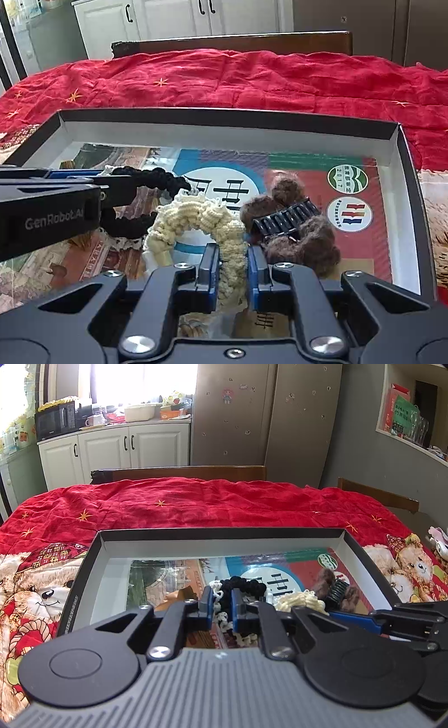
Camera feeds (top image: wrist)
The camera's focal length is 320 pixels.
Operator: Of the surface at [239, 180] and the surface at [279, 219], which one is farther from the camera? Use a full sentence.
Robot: Seen from the camera, of the surface at [279, 219] and the surface at [239, 180] the further one is the surface at [239, 180].
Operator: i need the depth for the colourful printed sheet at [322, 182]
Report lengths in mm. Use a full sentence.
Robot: From the viewpoint of this photo, the colourful printed sheet at [322, 182] is 218 mm away.
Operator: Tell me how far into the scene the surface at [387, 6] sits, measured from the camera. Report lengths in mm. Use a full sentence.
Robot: In camera coordinates, the surface at [387, 6] has a depth of 930 mm.
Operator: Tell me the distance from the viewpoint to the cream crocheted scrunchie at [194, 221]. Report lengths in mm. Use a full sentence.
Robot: Seen from the camera, the cream crocheted scrunchie at [194, 221] lies at a depth of 144 mm.
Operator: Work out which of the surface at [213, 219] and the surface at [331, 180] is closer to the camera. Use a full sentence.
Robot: Looking at the surface at [213, 219] and the surface at [331, 180], the camera sits closer to the surface at [213, 219].
